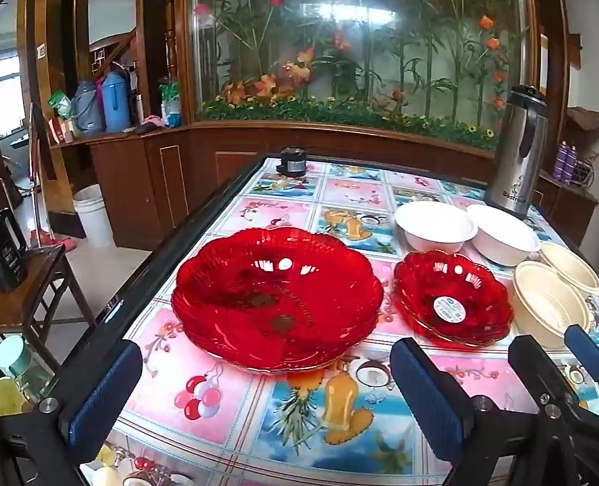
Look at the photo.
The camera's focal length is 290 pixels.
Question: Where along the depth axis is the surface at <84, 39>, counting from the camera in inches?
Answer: around 50 in

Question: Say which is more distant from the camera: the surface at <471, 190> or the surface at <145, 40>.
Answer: the surface at <145, 40>

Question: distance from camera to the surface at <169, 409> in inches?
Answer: around 8 in

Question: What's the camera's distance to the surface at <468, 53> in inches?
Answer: around 42 in

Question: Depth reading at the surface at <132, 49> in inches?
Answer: around 49 in

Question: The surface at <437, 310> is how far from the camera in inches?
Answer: around 12 in

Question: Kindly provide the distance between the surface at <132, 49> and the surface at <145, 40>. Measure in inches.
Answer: around 9 in

